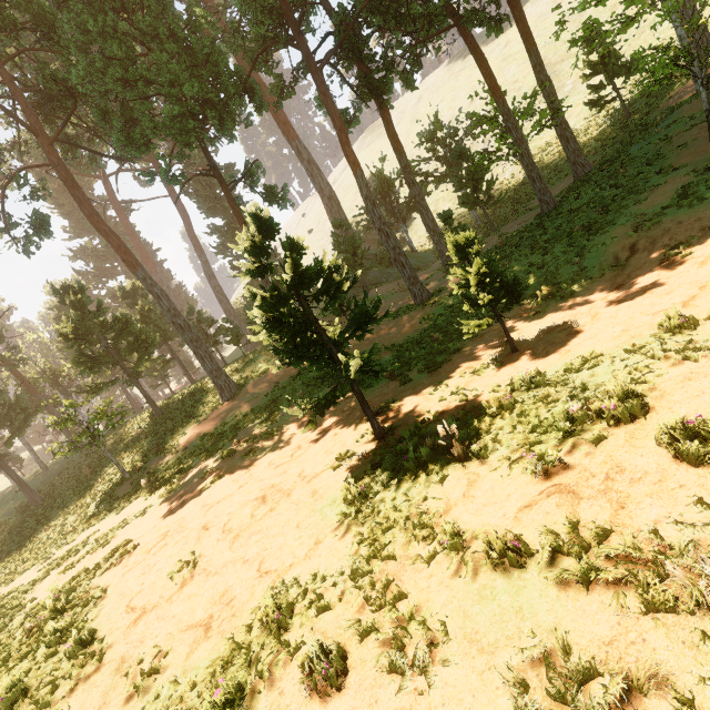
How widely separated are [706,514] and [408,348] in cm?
1256

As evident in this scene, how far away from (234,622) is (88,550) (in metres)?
9.87

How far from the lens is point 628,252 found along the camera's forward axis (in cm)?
1145

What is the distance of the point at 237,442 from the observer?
14.9 meters

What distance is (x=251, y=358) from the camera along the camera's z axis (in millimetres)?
25844

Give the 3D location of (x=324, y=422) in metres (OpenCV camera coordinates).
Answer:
(-1.10, 2.42, 12.81)

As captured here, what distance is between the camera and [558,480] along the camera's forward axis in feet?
16.1

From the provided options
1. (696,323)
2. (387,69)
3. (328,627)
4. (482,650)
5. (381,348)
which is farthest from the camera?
(387,69)

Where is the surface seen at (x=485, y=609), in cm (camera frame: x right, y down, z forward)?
(144, 282, 393)

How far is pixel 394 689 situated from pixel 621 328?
783cm

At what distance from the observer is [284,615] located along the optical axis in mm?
5211

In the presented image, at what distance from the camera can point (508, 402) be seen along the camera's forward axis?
708 centimetres

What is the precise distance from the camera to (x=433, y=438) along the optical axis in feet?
25.0

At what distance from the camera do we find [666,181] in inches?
527

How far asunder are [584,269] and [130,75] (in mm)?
22069

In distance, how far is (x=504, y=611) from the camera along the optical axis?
379cm

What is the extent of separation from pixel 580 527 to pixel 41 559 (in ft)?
68.9

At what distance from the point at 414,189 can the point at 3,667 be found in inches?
961

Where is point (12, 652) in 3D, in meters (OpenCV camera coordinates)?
(-7.10, 6.18, 7.37)

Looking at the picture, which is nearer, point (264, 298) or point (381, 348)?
point (264, 298)

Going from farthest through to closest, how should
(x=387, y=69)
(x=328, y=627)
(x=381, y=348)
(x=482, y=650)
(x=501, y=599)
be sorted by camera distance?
1. (x=387, y=69)
2. (x=381, y=348)
3. (x=328, y=627)
4. (x=501, y=599)
5. (x=482, y=650)

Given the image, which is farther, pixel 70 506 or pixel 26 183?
pixel 70 506

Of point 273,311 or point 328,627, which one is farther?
point 273,311
